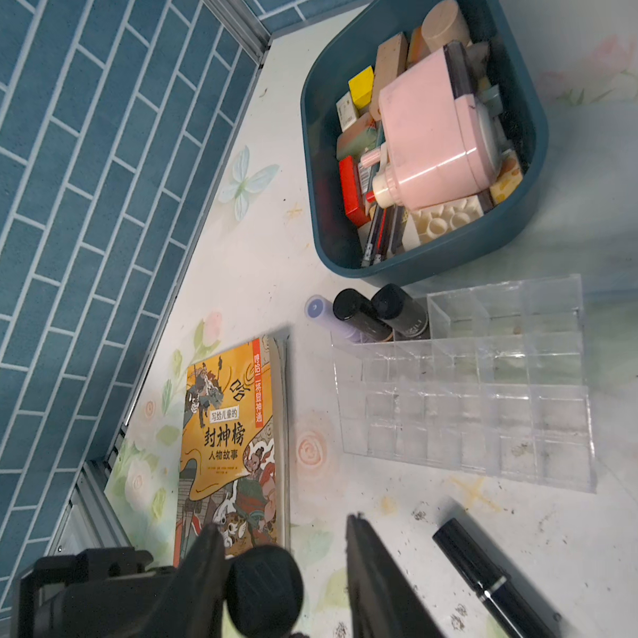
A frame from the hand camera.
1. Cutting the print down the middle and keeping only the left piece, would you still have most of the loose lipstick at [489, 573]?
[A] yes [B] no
B
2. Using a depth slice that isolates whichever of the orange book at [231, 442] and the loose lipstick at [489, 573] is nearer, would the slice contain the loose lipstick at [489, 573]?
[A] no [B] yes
B
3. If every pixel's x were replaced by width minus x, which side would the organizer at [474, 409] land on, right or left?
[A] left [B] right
A
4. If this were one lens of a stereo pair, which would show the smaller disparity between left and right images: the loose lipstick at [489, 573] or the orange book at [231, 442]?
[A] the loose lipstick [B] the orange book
B
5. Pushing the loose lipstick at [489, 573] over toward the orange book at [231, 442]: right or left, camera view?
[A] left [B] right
A
